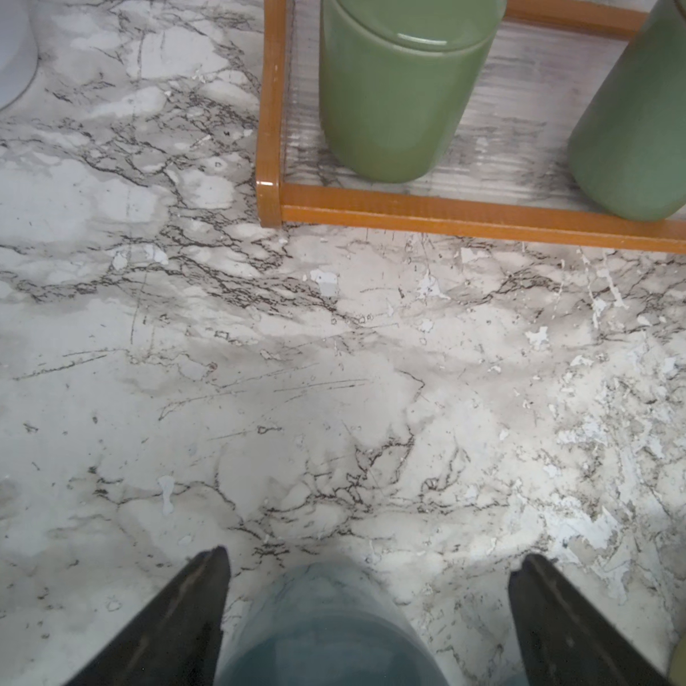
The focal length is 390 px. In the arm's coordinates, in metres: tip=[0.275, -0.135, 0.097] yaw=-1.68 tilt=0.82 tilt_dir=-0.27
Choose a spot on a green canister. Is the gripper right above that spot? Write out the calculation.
Green canister: at (401, 51)
Going straight down, the gripper lands at: (334, 534)
Gap right in the picture ≈ 0.013 m
Gap up in the picture ≈ 0.160 m
Picture right, in the arm's axes = (cos(yaw), sin(yaw)) = (cos(-1.68), sin(-1.68)) = (-0.109, -0.994)
Picture up, in the arm's axes = (-sin(yaw), cos(yaw)) = (0.994, -0.109)
Move = gap right × picture right + gap up × picture up = 0.013 × (-0.109, -0.994) + 0.160 × (0.994, -0.109) = (0.158, -0.030) m
Goal = tip + move = (0.275, -0.135) + (0.158, -0.030) = (0.433, -0.165) m
Length of the move = √(0.158² + (-0.030)²) = 0.161 m
Lined up (within 0.02 m)? 0.161 ≥ 0.02, so no
